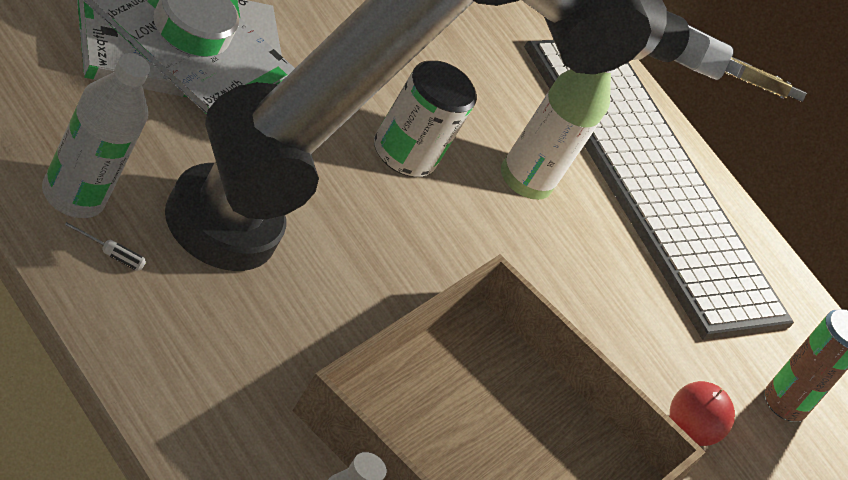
Which has the larger depth value, pixel (679, 153) or pixel (393, 467)? Reply in plain English. The more distant is pixel (679, 153).
How far away does the bottle @ (556, 133) sit from the point where this was shot? Reply in plain English. Around 2.45 metres.
Range to the can @ (811, 369)? Reply in plain English. I'd say 2.39 metres.
What's the depth of pixel (596, 289) in this frame? Reply in plain English. The depth is 2.46 metres.
How far back from the lens is pixel (237, 144)? Reply in plain English. 2.17 metres.
